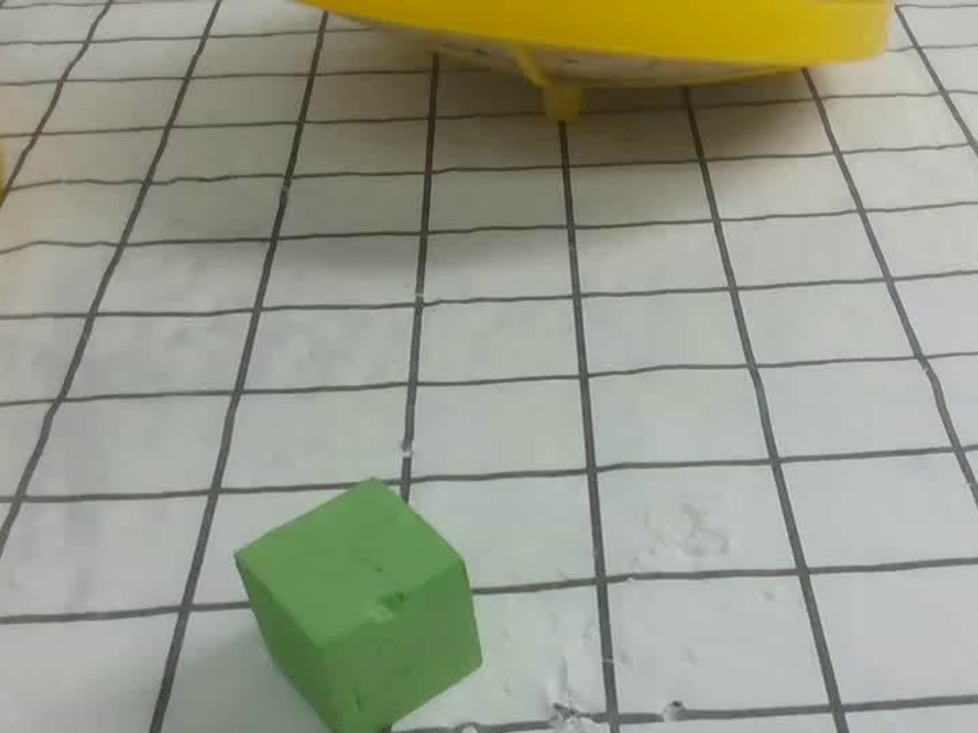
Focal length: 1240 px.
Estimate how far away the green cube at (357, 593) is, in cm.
26.3
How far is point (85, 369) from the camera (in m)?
0.36
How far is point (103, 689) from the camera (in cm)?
27.6
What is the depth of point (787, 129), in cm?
46.2
